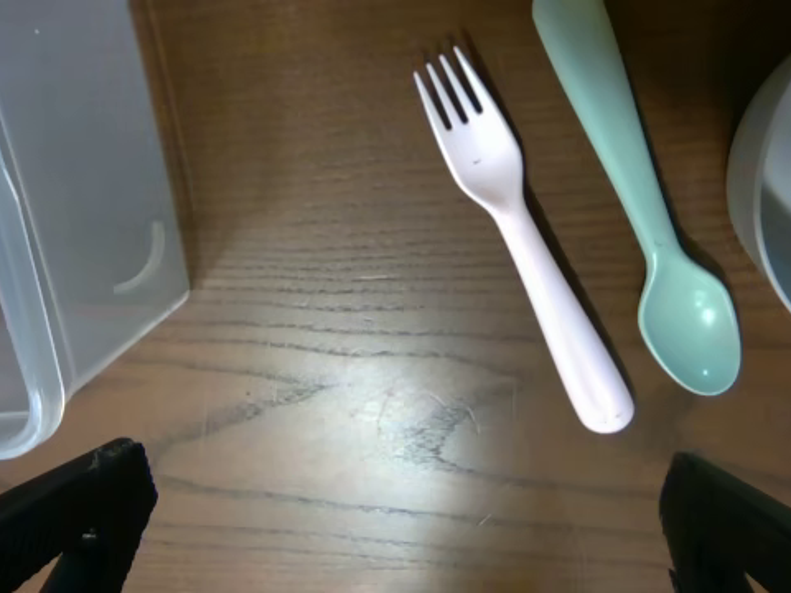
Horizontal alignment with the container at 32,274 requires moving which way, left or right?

left

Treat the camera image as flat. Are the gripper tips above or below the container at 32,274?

Below.

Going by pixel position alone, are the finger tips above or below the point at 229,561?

Above.

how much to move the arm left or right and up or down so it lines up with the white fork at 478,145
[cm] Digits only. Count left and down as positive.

(-2.8, -4.0)

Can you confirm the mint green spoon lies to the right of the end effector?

Yep.

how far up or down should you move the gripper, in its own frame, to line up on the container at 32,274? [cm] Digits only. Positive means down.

-2.1

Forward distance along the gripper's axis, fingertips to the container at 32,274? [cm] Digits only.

4.9

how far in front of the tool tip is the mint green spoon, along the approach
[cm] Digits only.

10.6

